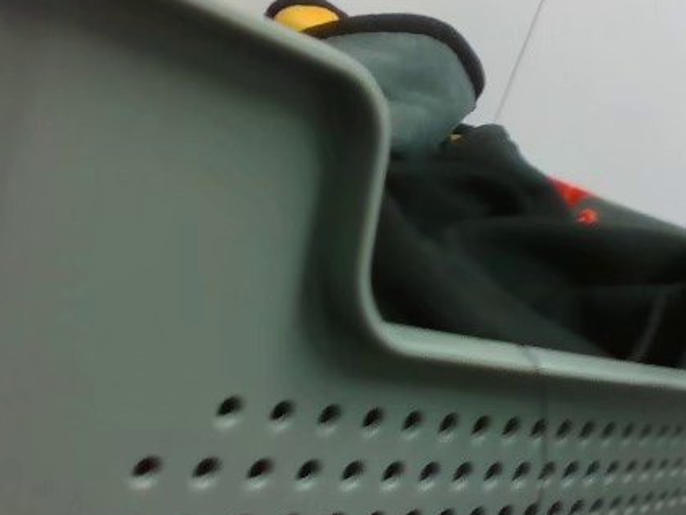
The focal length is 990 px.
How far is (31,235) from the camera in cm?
12.0

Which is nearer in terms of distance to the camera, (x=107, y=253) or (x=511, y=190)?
(x=107, y=253)

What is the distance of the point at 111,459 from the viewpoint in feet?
0.45

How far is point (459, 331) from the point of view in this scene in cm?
18.3

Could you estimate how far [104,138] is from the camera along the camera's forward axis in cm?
12.1

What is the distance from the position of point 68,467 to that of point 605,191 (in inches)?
23.45

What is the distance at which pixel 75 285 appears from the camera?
0.411ft

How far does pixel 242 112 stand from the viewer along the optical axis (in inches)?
5.16

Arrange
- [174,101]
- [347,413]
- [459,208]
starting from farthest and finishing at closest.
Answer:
1. [459,208]
2. [347,413]
3. [174,101]

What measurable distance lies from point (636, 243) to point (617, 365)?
12.1 centimetres

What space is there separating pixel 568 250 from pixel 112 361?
21.8 cm

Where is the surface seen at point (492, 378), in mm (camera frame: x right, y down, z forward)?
(29, 23, 187)

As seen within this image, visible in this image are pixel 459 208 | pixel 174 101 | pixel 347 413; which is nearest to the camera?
pixel 174 101

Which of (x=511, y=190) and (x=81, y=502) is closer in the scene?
(x=81, y=502)

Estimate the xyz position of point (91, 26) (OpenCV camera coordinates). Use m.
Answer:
(-0.028, -0.026, 0.115)

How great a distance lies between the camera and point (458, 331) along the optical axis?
183 mm

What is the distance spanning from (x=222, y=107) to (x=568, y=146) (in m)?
0.53

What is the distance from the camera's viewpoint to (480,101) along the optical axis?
1.860 ft

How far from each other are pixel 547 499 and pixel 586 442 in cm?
1.6

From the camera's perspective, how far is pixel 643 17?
0.64 metres

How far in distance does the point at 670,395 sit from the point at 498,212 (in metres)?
0.12

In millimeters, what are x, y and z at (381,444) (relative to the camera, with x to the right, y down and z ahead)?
(7, 33, 174)

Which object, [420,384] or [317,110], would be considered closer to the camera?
[317,110]
